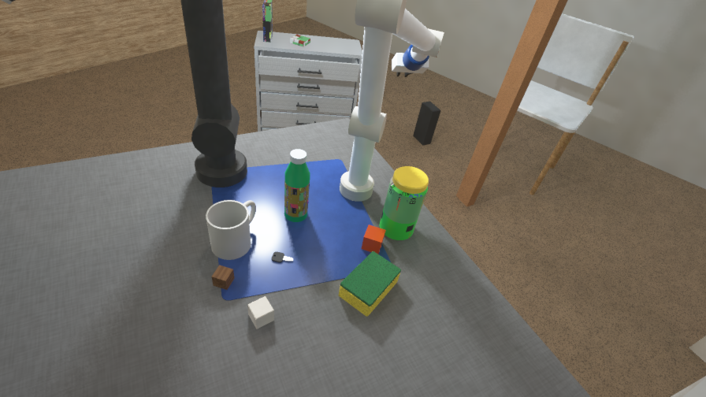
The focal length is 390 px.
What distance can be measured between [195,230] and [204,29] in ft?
1.203

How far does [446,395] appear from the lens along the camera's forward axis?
23.12 inches

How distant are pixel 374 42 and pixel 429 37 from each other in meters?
0.305

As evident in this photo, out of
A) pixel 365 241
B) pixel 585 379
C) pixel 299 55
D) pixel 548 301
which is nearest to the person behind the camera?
pixel 365 241

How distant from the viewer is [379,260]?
71.3cm

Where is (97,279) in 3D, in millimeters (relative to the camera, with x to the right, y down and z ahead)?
(-431, 136, 655)

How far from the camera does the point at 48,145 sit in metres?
2.072

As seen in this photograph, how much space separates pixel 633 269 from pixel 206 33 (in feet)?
7.182

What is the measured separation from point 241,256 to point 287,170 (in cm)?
18.2

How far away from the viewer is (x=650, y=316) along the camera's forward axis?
5.715 ft

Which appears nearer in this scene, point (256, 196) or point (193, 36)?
point (193, 36)

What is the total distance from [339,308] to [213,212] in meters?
0.284

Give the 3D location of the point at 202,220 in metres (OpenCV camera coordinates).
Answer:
(-0.302, 0.045, 0.780)

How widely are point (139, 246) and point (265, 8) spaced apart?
154.6 centimetres

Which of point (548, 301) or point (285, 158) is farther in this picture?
point (548, 301)

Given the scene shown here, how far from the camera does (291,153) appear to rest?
28.29 inches

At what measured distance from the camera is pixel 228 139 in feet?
2.569

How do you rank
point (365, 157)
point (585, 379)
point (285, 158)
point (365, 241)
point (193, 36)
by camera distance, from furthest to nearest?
point (585, 379)
point (285, 158)
point (365, 157)
point (365, 241)
point (193, 36)

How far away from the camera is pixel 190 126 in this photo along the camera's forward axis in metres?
2.364

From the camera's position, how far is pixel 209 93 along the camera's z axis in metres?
0.725

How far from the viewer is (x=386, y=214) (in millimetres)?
779

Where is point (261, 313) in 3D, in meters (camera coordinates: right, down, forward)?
(-0.143, 0.182, 0.613)

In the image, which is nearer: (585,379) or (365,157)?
(365,157)
